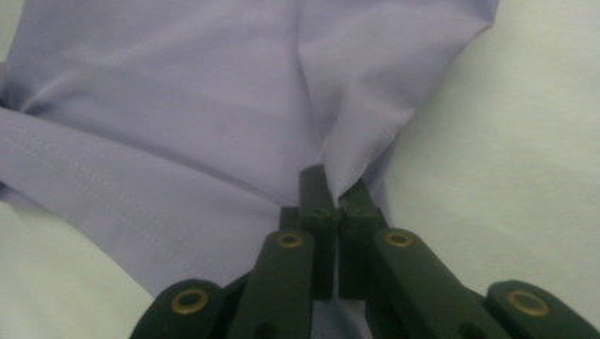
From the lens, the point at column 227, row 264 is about 10 cm away.
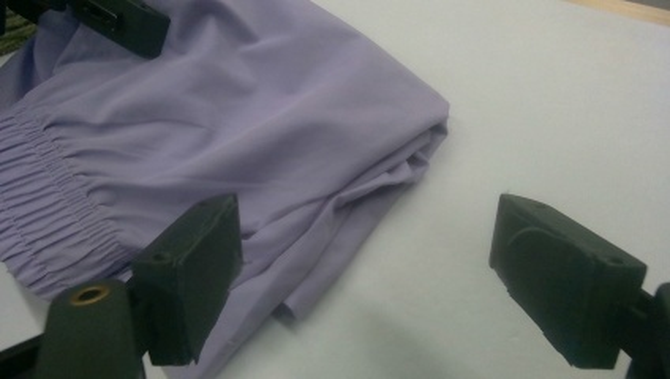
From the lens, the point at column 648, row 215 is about 17 cm away.
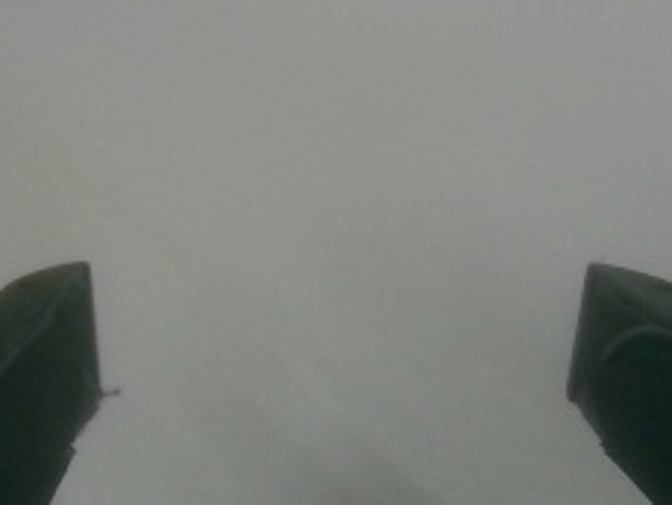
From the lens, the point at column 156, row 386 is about 16 cm away.
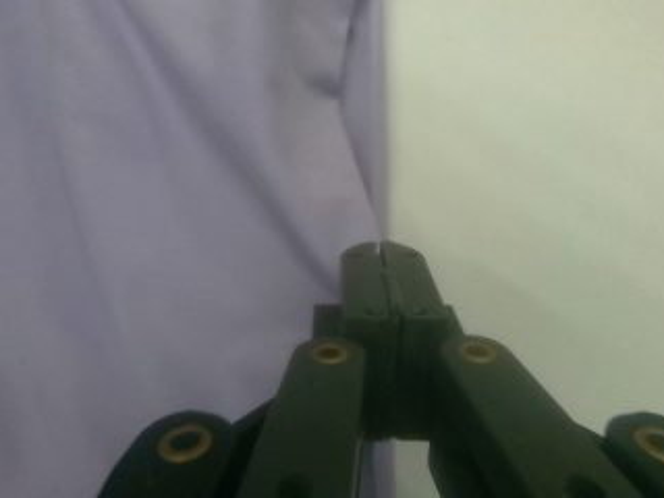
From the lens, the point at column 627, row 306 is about 14 cm away.
